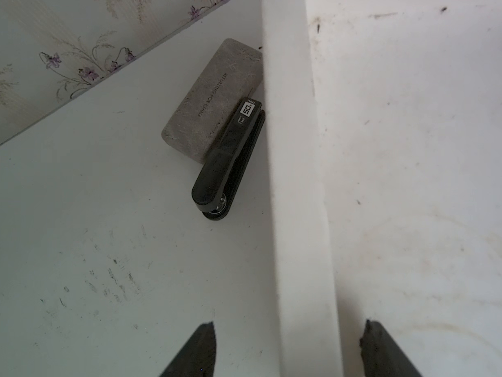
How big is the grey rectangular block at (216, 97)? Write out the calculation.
Physical span ≈ 16.1 cm
Edges: (179, 150), (252, 47)
Apparent span = √((252 - 179)² + (150 - 47)²) = 126 px
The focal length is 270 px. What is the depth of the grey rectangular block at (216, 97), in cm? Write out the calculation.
Distance = focal length · physical span / apparent span = 270 · 16.1 / 126 = 34.5 cm
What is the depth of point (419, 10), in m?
0.13
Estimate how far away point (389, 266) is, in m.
0.10
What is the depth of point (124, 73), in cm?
40.7
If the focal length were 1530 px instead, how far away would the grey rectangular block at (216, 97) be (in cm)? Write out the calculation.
Distance = focal length · physical span / apparent span = 1530 · 16.1 / 126 = 195.5 cm
